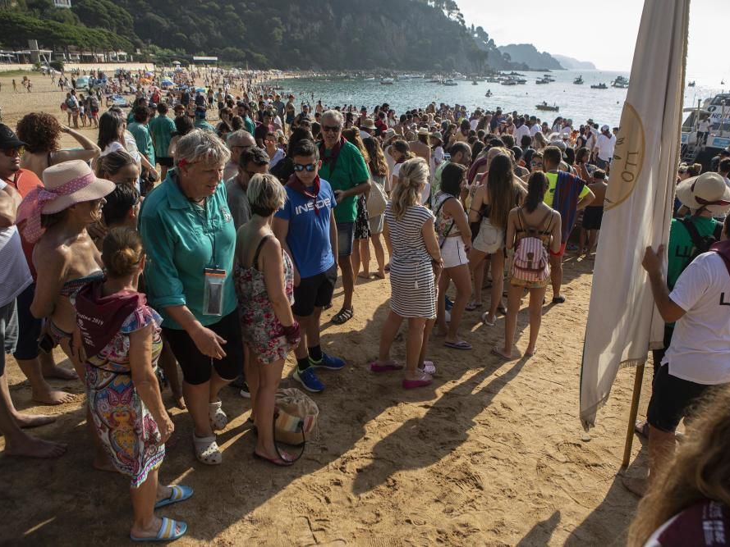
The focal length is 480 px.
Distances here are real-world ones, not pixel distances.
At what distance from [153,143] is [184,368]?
730cm

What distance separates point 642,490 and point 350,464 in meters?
1.97

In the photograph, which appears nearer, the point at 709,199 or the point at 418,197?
the point at 709,199

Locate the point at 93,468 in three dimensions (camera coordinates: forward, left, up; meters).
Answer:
(3.14, 1.73, -1.25)

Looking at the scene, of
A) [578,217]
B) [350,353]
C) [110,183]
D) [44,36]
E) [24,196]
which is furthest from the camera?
[44,36]

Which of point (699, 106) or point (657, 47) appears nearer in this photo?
point (657, 47)

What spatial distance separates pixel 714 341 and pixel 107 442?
319cm

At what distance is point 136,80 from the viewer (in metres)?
50.1

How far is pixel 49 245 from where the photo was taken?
8.69ft

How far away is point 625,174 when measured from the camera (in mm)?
2572

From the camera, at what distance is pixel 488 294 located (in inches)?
260

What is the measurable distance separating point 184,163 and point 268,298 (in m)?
0.93

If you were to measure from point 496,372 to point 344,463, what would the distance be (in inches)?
76.8

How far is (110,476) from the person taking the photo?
307 centimetres

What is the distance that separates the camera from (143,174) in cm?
628

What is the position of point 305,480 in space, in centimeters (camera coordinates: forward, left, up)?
(318, 39, -136)

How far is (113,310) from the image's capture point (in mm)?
2166

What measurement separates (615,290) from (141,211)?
2.66 m

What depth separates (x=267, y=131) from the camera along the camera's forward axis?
8.28m

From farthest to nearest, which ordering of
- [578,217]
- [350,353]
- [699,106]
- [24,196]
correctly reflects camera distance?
1. [699,106]
2. [578,217]
3. [350,353]
4. [24,196]

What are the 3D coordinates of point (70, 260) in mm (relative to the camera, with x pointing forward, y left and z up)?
(2704, 1611, 72)

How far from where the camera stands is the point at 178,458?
329cm
